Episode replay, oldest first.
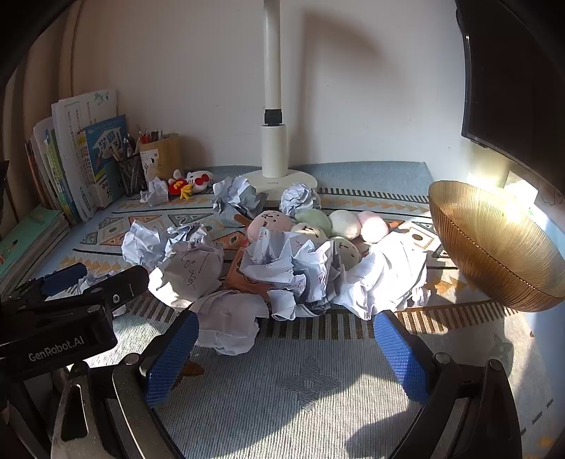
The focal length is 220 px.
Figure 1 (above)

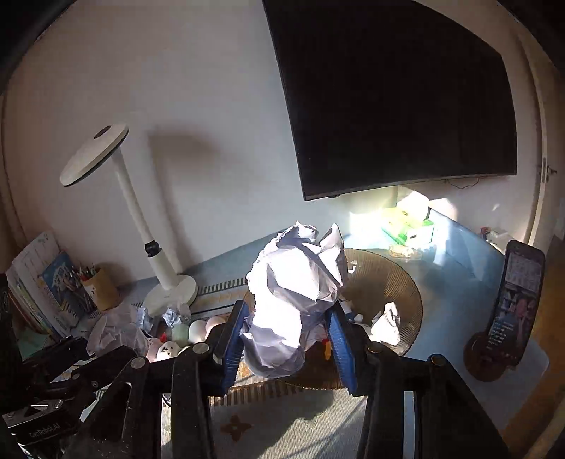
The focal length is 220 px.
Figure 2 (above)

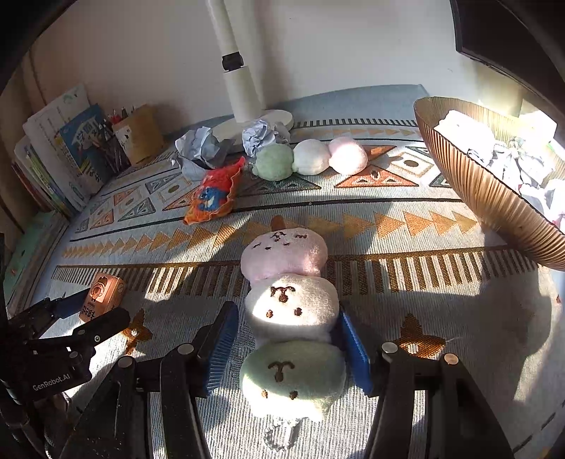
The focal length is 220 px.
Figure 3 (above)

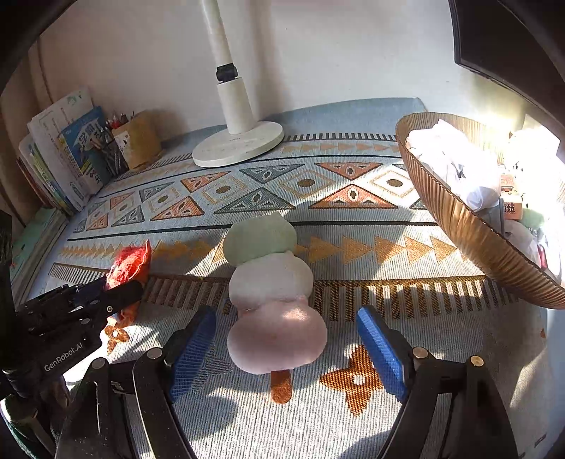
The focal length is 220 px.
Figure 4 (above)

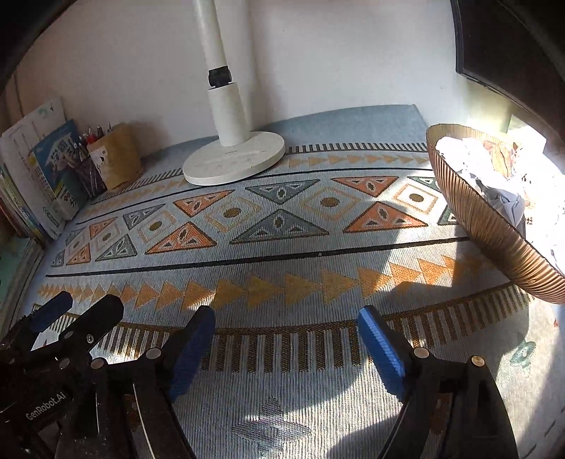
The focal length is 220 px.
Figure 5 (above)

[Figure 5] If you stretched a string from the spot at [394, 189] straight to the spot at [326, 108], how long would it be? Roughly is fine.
22 centimeters
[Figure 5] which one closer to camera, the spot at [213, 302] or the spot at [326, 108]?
The spot at [213, 302] is nearer.
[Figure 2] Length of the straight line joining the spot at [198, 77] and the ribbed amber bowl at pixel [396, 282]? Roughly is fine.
It comes to 56 centimeters.
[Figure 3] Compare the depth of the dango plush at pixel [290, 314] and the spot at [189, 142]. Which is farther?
The spot at [189, 142] is the more distant one.
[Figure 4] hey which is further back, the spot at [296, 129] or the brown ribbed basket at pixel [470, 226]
The spot at [296, 129] is the more distant one.
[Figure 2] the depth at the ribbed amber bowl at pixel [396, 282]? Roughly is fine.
Its depth is about 32 centimeters.
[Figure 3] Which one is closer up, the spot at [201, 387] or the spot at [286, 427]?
Looks like the spot at [201, 387].
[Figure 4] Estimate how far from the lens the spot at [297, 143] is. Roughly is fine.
It's 30 centimeters away.
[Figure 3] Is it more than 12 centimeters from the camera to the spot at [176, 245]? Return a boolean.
True
